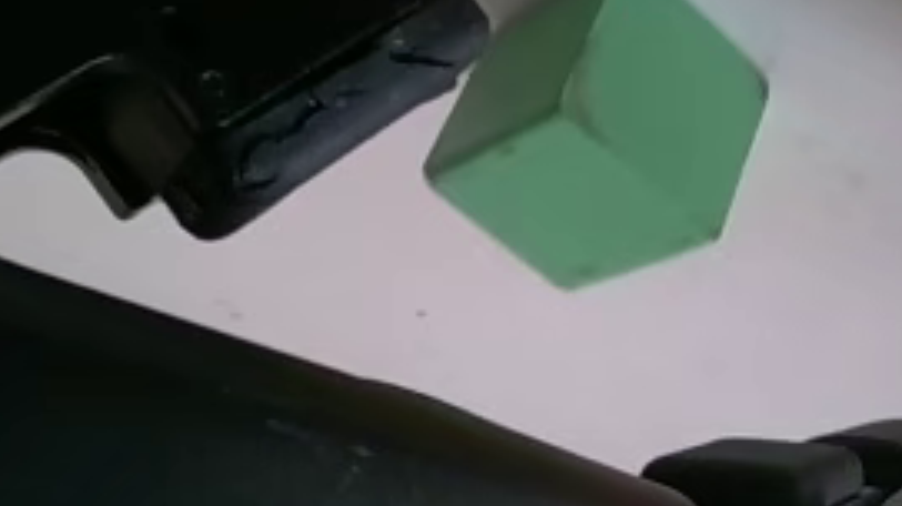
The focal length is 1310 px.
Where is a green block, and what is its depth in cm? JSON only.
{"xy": [594, 144], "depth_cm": 25.1}
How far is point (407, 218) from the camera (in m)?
0.377
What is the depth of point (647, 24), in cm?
27.1
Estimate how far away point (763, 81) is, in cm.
29.0
